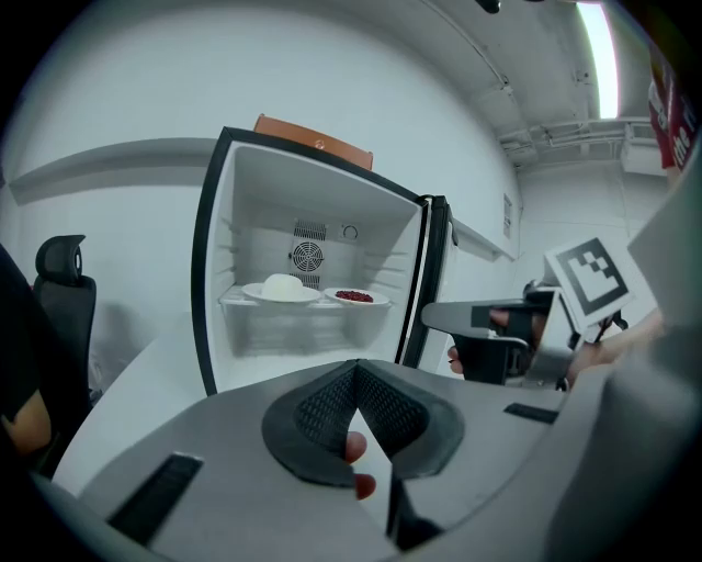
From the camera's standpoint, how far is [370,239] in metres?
0.491

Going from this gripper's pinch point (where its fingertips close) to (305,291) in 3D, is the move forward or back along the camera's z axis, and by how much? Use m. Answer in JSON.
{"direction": "forward", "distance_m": 0.232}

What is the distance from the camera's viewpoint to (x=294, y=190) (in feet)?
1.045

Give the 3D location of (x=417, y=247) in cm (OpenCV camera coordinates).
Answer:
(14.7, -7.1, 35.9)

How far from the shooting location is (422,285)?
0.350 m

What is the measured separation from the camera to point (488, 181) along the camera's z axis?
129.7 centimetres

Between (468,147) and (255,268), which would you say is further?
(468,147)

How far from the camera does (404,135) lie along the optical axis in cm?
77.0

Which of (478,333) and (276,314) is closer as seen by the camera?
(478,333)

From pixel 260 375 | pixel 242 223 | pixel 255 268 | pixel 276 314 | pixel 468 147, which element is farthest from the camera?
pixel 468 147

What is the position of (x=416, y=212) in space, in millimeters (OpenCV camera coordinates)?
(146, -152, 351)

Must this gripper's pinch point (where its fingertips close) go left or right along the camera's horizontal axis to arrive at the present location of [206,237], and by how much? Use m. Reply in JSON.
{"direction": "left", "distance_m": 0.200}

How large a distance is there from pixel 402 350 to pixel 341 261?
303mm

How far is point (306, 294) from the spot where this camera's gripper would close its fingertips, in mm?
236

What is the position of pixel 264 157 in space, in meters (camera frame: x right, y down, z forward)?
(-0.133, -0.184, 0.201)

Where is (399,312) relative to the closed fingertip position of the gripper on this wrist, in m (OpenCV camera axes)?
(0.104, 0.026, 0.269)

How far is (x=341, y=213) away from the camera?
456 millimetres

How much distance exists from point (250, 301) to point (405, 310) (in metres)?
0.319

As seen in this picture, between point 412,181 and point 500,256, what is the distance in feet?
6.429

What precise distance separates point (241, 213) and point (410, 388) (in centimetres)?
39.6

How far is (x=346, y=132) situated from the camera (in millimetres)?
631

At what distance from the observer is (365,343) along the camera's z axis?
47.6 centimetres

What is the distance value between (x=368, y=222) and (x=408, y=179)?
22.97 inches

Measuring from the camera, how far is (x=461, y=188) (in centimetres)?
106.4

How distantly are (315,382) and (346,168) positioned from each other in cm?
29.6

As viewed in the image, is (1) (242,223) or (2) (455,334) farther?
(1) (242,223)

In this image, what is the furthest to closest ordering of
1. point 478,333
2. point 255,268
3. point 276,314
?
point 276,314
point 255,268
point 478,333
